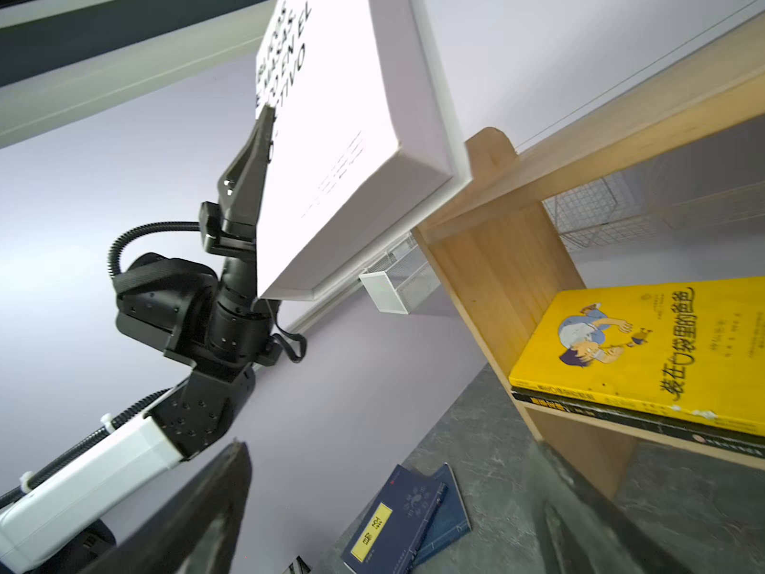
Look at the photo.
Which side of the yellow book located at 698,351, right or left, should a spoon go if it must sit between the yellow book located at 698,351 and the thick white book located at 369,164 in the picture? Left.
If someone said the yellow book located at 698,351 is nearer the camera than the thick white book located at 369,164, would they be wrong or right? Wrong.
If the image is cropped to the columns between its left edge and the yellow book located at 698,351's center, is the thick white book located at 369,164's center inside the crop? Yes.
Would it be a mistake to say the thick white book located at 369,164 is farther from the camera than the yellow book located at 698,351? Yes.
